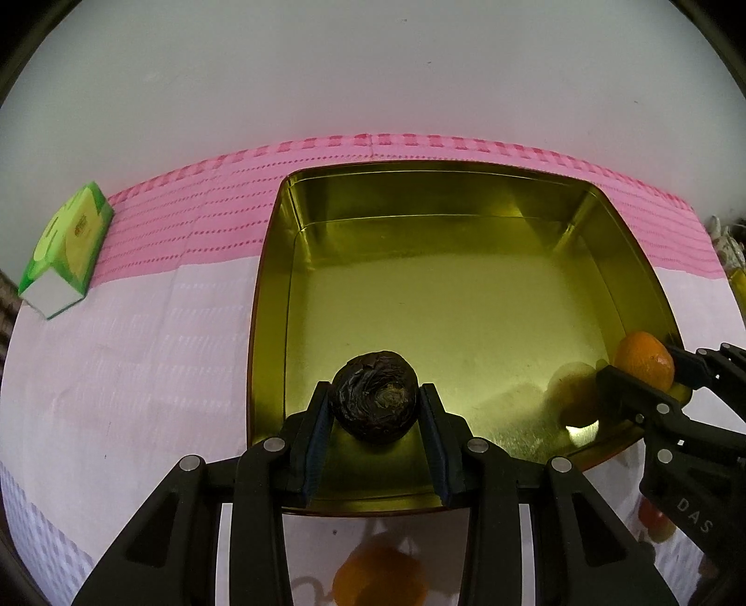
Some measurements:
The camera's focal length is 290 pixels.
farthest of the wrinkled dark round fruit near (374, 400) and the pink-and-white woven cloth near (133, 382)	The pink-and-white woven cloth
